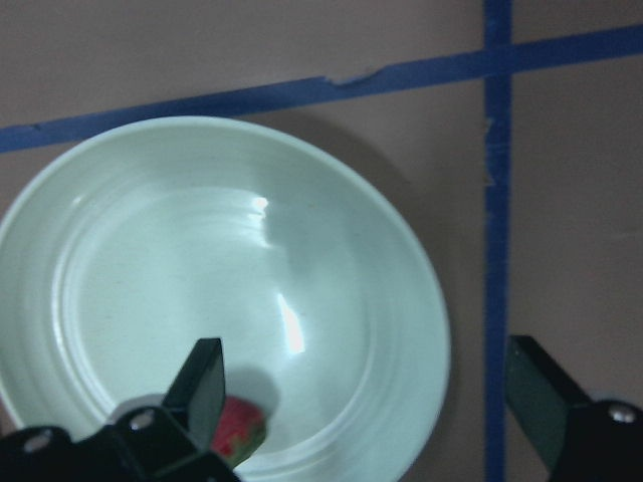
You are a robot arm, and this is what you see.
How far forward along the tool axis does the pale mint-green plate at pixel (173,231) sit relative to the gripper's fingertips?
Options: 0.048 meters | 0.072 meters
0.048 meters
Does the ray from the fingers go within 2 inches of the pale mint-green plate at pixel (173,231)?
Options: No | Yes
No
